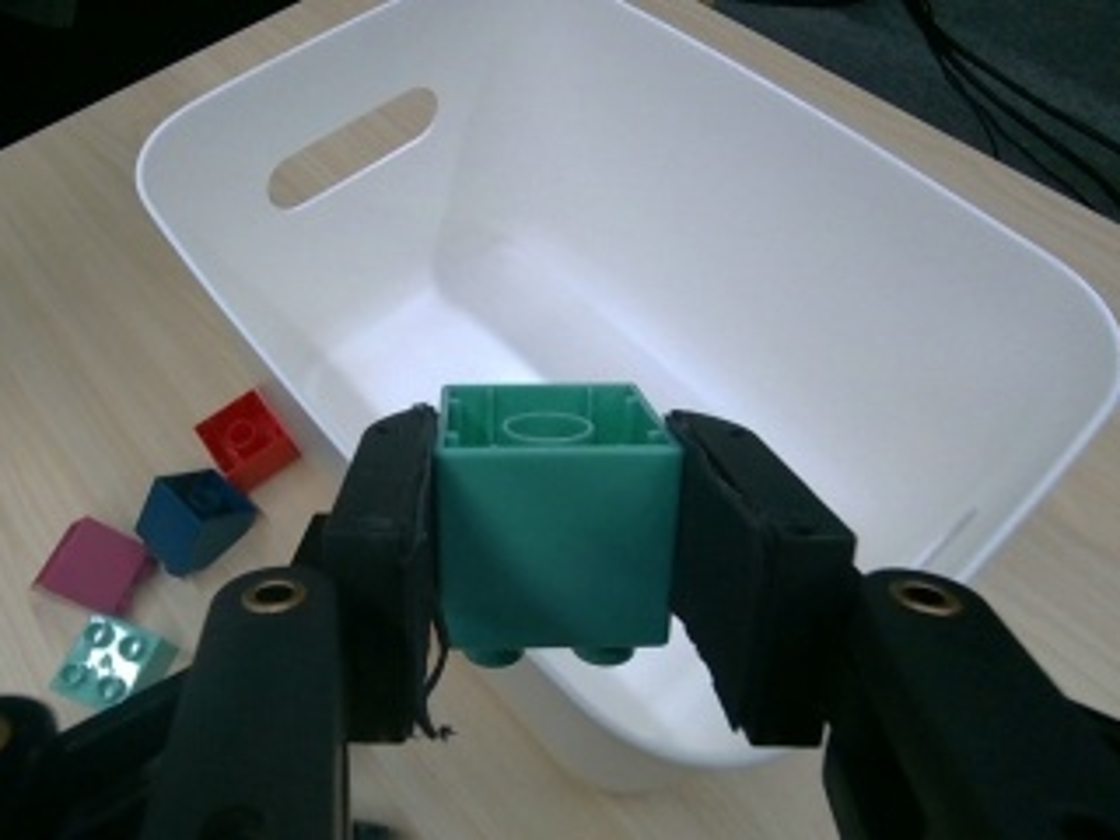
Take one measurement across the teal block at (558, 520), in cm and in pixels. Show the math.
Actual span ~ 3.6 cm
Endpoints: (558, 386), (558, 645)
Span in the image = 645 - 386 = 259 px
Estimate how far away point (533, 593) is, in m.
0.094
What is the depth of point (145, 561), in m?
0.325
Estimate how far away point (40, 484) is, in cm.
34.9
